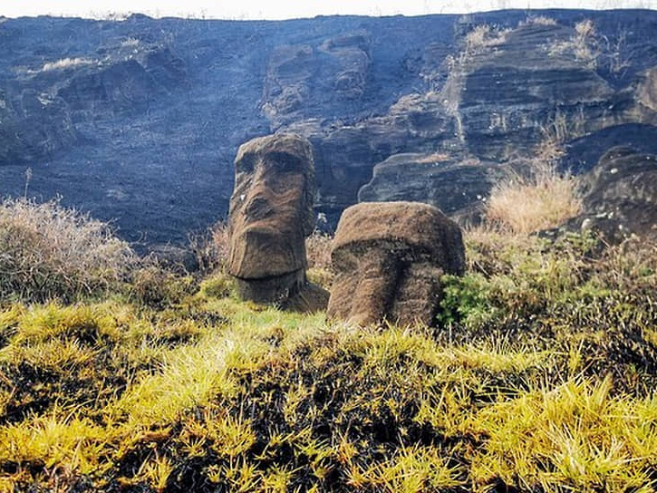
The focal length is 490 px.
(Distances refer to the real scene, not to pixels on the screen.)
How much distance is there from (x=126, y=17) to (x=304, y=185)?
30108 millimetres

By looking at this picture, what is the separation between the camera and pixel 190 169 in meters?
18.5

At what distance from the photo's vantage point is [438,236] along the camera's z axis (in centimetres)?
452

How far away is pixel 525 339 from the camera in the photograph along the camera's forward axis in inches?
118

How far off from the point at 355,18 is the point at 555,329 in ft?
114

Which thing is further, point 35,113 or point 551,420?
point 35,113

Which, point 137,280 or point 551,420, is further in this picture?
point 137,280

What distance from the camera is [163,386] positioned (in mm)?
2416

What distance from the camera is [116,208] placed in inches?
532

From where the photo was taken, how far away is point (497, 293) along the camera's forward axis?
3.99 meters

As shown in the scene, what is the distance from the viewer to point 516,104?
18.1 metres

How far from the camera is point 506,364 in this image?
2561 mm

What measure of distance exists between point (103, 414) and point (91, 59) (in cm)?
2777

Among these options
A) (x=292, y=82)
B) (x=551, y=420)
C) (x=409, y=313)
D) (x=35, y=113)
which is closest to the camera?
(x=551, y=420)

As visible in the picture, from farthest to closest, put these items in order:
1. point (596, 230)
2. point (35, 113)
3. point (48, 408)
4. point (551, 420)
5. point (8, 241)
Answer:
point (35, 113)
point (596, 230)
point (8, 241)
point (48, 408)
point (551, 420)

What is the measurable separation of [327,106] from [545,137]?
35.0 ft

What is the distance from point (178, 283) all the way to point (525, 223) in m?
7.34

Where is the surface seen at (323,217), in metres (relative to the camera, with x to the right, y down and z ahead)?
(-0.14, -0.90, 14.92)

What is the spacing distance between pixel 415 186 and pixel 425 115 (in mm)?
6058

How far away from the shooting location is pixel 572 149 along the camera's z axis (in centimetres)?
1586

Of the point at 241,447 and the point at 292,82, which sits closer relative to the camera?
the point at 241,447

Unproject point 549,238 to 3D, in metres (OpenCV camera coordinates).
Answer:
(3.91, -0.14, 8.62)

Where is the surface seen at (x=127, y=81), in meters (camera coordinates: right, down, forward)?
(-10.09, -8.30, 24.75)
